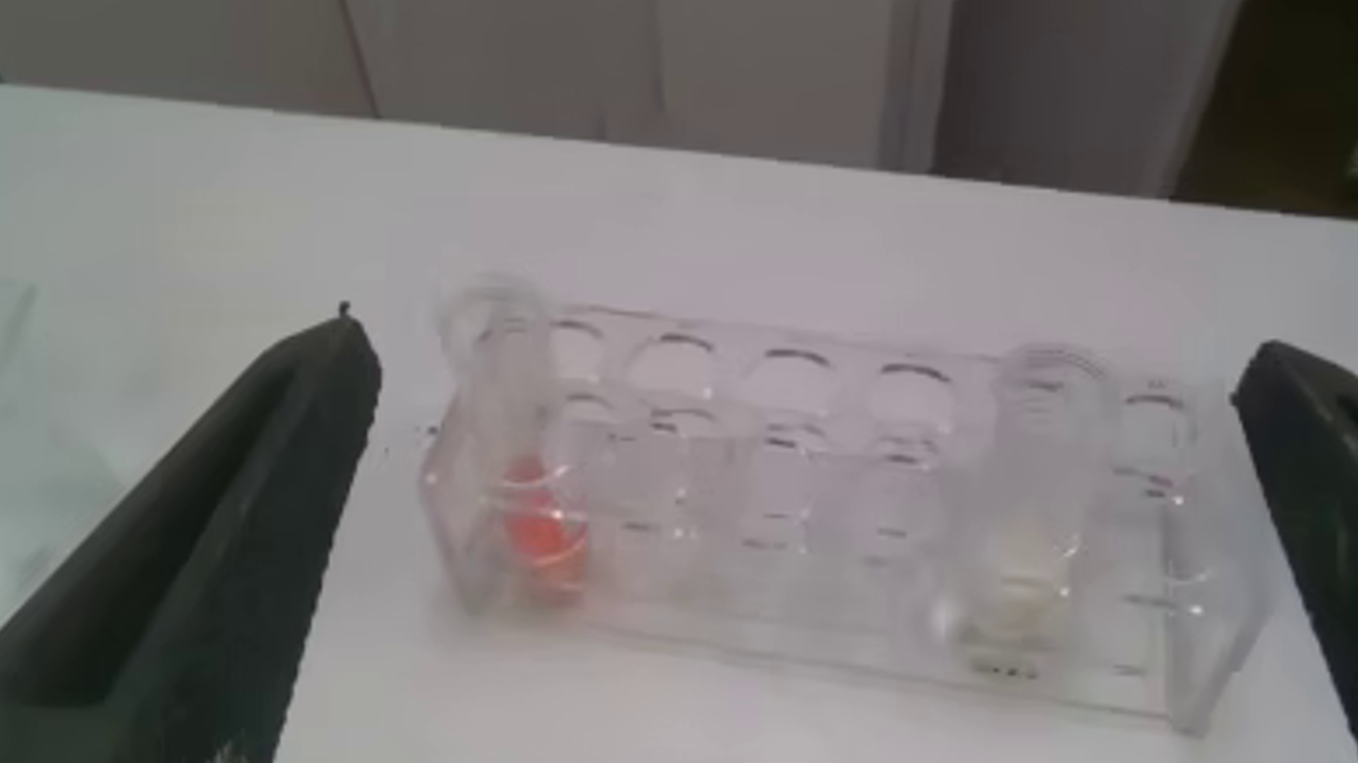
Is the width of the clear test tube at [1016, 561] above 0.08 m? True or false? False
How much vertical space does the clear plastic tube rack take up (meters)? 0.087 m
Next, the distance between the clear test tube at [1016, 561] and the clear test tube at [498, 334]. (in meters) 0.170 m
